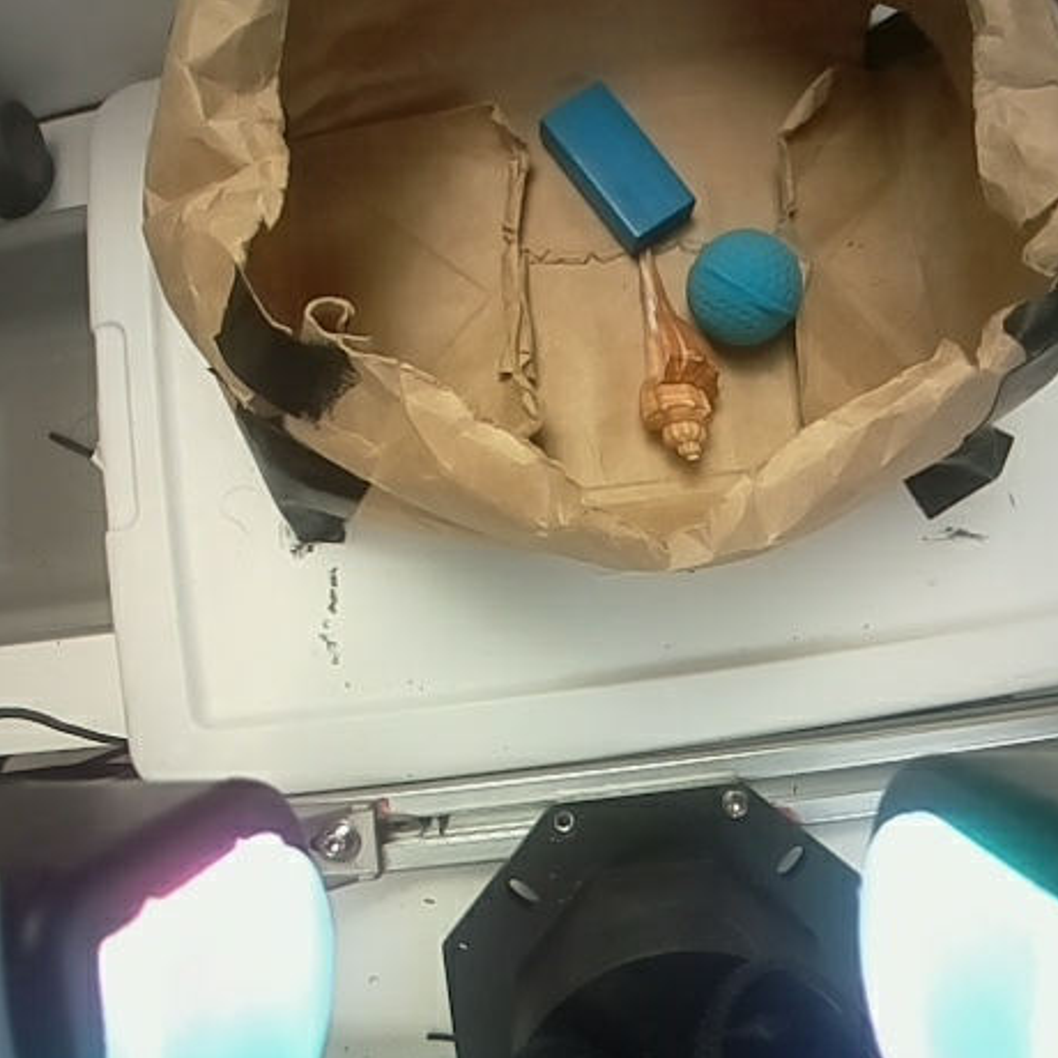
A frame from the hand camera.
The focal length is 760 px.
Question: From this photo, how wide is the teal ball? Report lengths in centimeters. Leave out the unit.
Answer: 4.0

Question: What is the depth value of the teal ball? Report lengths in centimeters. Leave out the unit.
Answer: 25.5

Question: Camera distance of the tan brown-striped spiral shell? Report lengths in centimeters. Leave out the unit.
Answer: 26.3

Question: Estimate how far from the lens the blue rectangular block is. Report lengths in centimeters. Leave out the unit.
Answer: 28.1

